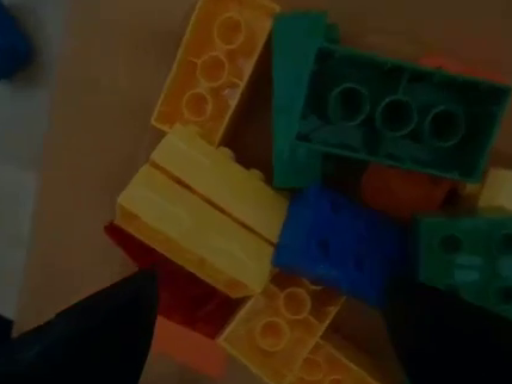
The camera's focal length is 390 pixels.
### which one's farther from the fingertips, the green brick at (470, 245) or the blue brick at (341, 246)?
The green brick

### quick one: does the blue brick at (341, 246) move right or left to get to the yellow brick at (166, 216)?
Left

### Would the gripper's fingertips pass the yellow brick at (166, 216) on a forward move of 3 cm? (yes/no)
No

